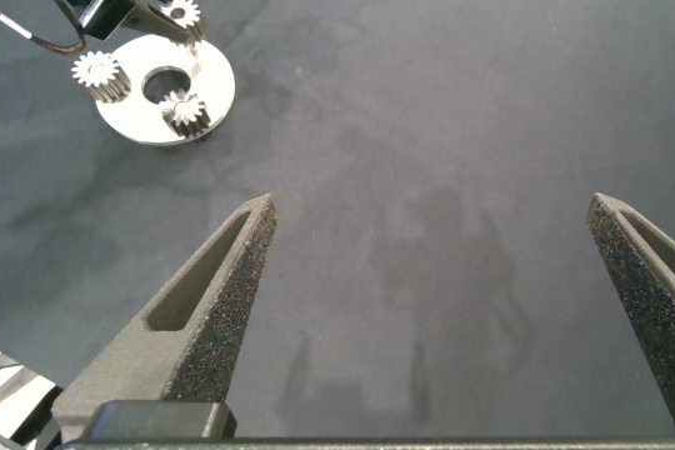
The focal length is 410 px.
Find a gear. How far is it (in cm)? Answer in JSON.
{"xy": [101, 75], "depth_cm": 39.4}
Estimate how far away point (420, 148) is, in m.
0.46
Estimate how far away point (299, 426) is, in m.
0.36
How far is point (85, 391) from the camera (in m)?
0.07
